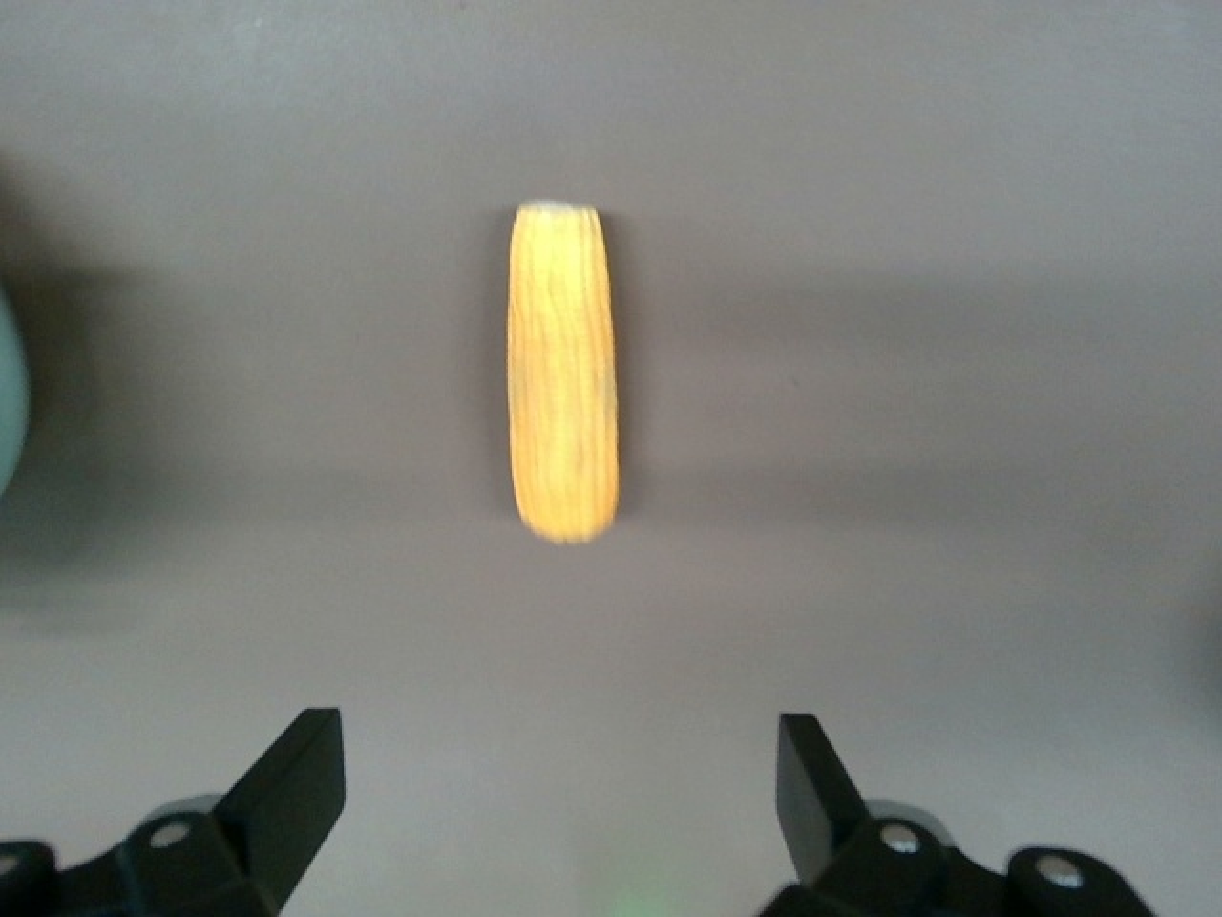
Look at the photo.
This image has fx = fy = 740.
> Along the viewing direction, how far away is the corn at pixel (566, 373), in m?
The camera is 0.322 meters from the corn at pixel (566, 373).
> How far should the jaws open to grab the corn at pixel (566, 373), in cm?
I'd estimate 4.9 centimeters.
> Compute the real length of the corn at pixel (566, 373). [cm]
Around 15.6 centimeters long.
